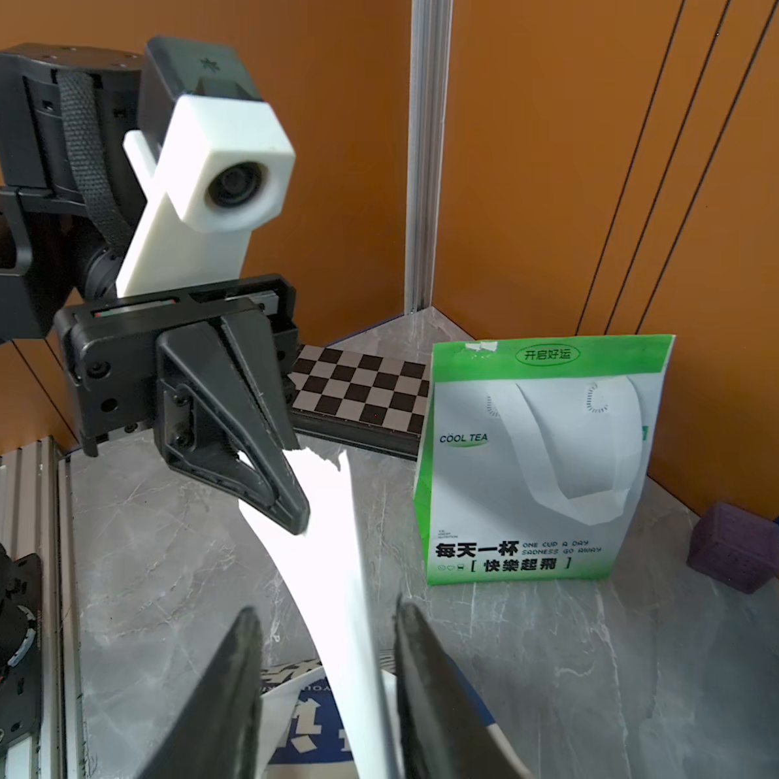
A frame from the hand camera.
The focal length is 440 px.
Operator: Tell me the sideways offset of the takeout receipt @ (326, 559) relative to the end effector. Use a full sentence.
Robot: The lateral shift required before the jaws line up with the takeout receipt @ (326, 559) is 2 mm left.
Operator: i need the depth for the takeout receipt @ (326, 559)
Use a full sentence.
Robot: By my estimate, the takeout receipt @ (326, 559) is 134 mm from the camera.
